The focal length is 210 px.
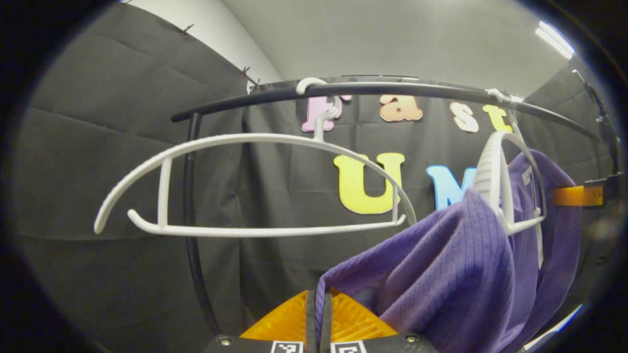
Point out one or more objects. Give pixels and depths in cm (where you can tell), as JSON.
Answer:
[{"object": "purple garment", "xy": [454, 286]}, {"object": "black rail", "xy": [364, 87], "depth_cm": 21.7}, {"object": "white hanger", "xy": [503, 183]}]

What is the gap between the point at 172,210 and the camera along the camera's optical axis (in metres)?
0.63

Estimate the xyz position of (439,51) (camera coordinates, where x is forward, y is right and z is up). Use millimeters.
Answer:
(1750, 1566, 1817)

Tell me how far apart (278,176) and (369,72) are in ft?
8.40

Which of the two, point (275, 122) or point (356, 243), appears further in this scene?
point (275, 122)

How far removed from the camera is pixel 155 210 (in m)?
0.56

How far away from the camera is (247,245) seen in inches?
33.06

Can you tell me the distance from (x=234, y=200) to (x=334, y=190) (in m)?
0.47

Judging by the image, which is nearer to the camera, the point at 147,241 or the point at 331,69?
the point at 147,241

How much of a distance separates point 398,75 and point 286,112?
94.00 inches

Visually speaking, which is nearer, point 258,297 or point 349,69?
point 258,297

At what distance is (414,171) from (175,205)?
103.2cm

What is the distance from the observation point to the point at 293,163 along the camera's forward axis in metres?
0.99

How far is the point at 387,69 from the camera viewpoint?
242.8 cm

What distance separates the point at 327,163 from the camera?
0.98 meters

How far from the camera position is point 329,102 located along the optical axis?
1.09 meters

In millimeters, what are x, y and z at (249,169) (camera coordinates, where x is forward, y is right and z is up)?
(978, -315, 44)

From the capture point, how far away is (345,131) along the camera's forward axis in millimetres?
1031
